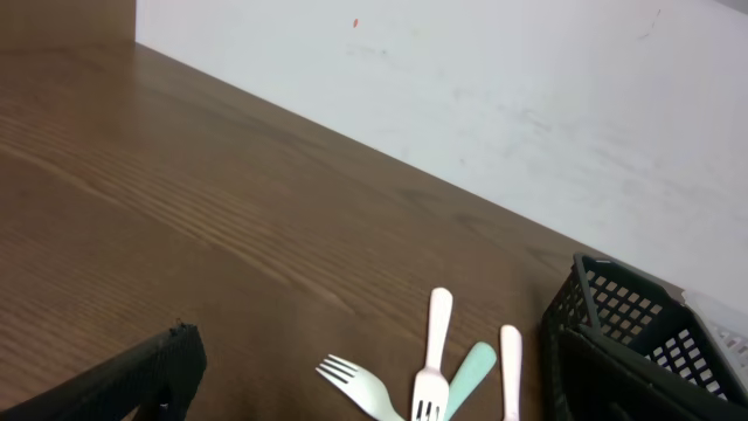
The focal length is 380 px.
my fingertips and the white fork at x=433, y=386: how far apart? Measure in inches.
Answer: 9.2 inches
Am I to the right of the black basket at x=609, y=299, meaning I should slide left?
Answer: No
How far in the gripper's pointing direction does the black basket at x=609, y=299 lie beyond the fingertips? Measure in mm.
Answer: 231 millimeters
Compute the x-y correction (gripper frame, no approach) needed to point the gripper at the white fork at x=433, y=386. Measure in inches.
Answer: Right by 1.8 inches, down by 7.3 inches
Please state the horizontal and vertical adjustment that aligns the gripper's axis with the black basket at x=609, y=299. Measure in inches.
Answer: Right by 9.2 inches, down by 6.9 inches
